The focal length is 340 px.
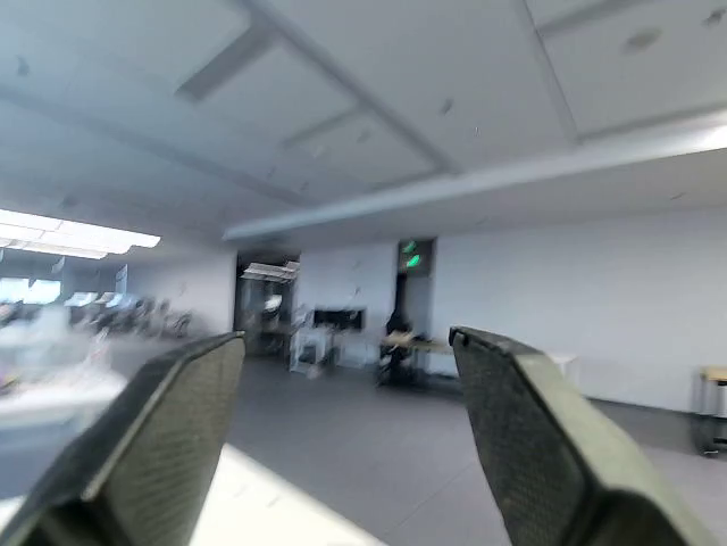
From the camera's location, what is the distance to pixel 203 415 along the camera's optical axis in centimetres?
7.5

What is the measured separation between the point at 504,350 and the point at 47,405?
137.5cm

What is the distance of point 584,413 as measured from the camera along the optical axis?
2.40 inches

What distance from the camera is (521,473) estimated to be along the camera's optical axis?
0.216 ft

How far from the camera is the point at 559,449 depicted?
0.058m

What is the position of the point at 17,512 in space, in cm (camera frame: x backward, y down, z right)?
(-4.7, 3.0, -4.8)

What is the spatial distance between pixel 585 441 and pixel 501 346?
0.023 meters

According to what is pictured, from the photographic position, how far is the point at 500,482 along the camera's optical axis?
73 millimetres

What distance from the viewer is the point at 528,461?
6.4 centimetres

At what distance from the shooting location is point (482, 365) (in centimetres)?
8.0

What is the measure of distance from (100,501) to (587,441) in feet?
0.244

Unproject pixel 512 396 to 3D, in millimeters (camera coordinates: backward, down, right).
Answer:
(-68, 19, 30)

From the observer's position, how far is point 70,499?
4.6cm

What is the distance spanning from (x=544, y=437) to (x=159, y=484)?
0.068 m

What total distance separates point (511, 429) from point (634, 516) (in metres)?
0.023

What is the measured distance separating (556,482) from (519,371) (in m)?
0.019

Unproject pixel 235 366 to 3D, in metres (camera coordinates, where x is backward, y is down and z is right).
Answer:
(-0.093, 0.018, -0.033)

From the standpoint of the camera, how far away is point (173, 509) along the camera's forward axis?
6.4 centimetres
